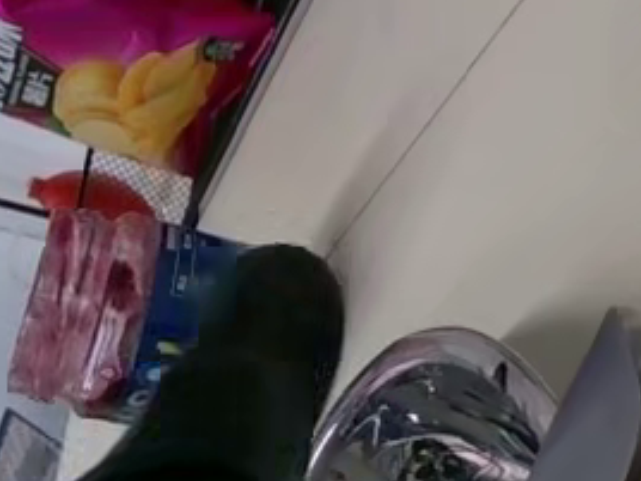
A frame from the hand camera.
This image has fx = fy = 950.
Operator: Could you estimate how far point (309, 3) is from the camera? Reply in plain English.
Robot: Somewhere near 43.4 centimeters.
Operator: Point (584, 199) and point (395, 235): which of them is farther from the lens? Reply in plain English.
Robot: It would be point (395, 235).
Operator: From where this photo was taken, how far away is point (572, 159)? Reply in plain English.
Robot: 17.7 centimeters.
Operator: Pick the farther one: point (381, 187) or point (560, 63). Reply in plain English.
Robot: Probably point (381, 187).
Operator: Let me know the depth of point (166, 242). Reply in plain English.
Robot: It's about 26.8 centimeters away.
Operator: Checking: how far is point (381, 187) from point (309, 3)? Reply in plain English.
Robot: 18.0 centimeters
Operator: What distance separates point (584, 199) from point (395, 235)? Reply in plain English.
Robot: Around 9.3 centimeters, point to point.
